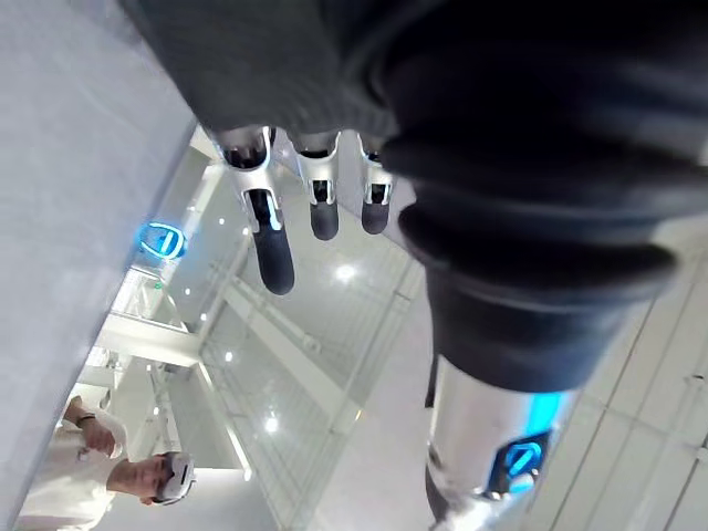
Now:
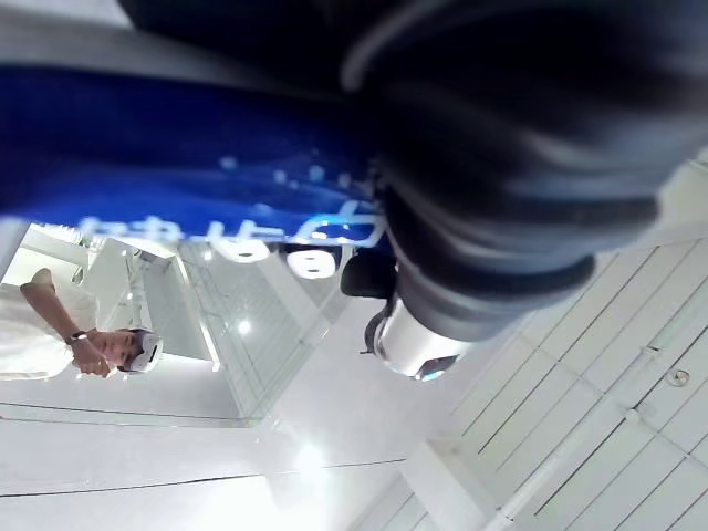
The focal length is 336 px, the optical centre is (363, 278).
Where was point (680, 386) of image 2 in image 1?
out of view
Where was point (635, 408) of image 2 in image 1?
[704, 446]
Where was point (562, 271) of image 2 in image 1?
on the gripper
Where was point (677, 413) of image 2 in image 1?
out of view
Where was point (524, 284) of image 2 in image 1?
on the gripper
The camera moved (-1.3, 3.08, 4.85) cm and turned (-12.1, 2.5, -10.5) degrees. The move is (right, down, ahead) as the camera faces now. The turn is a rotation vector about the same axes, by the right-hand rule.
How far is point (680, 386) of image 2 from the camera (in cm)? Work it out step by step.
Same point in image 1: out of view, so can't triangulate
Depth by eye ≈ 165.7 cm
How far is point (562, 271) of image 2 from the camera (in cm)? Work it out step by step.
Same point in image 1: it moves with the camera, so can't triangulate
Depth by eye ≈ 8.1 cm
